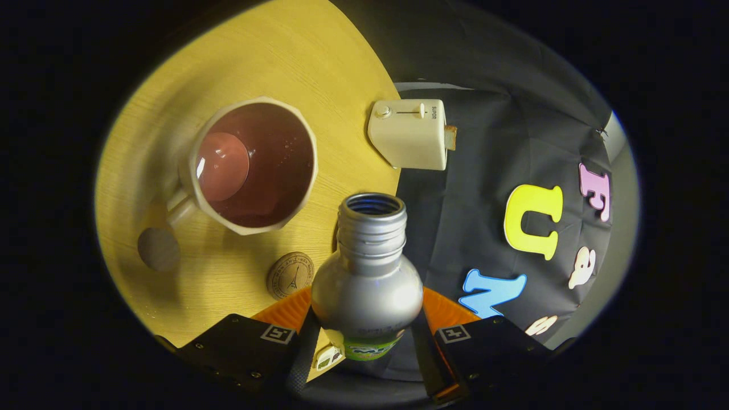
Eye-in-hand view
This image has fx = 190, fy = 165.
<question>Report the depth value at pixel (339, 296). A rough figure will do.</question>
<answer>8 centimetres</answer>
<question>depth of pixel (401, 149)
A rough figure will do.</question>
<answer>37 centimetres</answer>
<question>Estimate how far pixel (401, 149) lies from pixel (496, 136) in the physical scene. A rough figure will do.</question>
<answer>48 centimetres</answer>
